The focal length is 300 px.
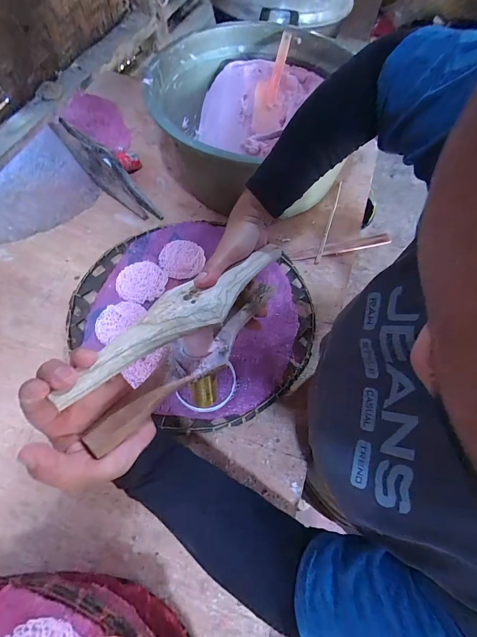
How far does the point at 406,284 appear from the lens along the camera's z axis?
0.903ft

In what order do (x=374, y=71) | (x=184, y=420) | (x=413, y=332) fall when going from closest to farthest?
(x=413, y=332) < (x=374, y=71) < (x=184, y=420)

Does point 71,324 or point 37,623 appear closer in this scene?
point 37,623

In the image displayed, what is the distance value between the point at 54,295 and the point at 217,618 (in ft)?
1.623

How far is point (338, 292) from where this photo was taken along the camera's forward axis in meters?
0.536

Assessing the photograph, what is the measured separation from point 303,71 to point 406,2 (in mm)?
1479

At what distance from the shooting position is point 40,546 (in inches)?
13.93

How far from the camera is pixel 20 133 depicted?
720 millimetres

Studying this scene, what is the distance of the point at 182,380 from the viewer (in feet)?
0.978

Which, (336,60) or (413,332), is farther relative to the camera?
(336,60)

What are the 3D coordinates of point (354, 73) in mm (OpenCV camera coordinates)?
(115, -242, 301)

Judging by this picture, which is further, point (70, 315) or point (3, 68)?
point (3, 68)

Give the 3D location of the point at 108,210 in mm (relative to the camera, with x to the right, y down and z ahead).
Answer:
(-258, -214, 604)

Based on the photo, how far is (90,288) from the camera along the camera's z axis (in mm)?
513

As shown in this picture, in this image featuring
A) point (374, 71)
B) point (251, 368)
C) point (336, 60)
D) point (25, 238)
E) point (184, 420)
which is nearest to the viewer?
point (374, 71)

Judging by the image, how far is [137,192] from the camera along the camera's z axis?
1.959ft

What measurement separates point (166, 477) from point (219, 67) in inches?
29.71

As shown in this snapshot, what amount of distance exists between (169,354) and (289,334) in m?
0.227

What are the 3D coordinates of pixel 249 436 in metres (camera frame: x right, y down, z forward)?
(0.015, 0.164, 0.424)

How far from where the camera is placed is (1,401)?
1.408 ft

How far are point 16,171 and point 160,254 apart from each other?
0.374m

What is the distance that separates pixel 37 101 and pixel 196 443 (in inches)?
35.90

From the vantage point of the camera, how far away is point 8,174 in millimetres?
619
